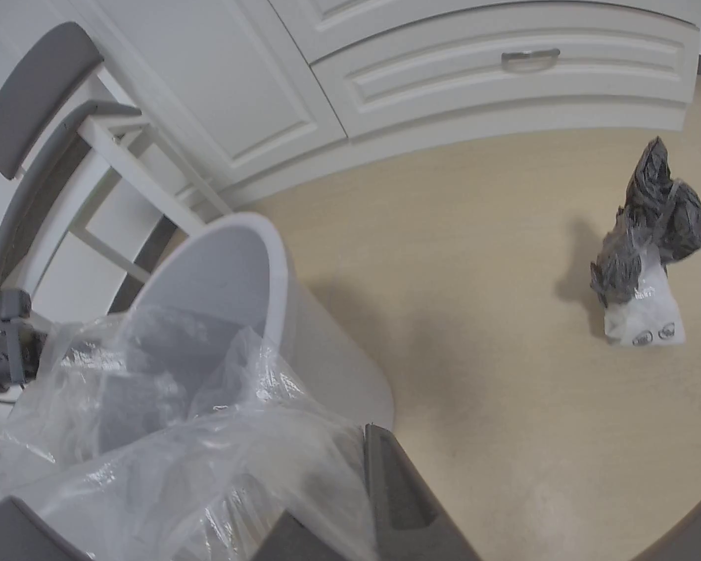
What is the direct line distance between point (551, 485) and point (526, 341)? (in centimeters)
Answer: 16.0 centimeters.
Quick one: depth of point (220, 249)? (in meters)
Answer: 0.192 meters.
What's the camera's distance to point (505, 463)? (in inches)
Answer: 7.8 inches.
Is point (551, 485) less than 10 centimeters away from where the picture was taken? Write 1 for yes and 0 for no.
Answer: 0
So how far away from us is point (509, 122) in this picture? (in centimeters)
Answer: 43.5 centimeters.
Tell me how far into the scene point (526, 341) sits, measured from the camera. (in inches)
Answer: 10.1 inches.
